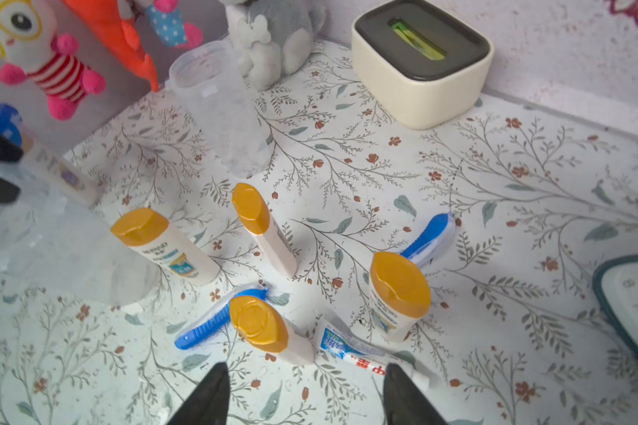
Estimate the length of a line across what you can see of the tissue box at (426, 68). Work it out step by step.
True size: about 20.3 cm
Edge pixels: (354, 21), (475, 101)
Apparent size = sqrt((475 - 354)^2 + (101 - 21)^2) = 145 px
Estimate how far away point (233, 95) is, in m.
0.290
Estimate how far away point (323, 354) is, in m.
0.256
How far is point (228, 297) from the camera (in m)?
0.285
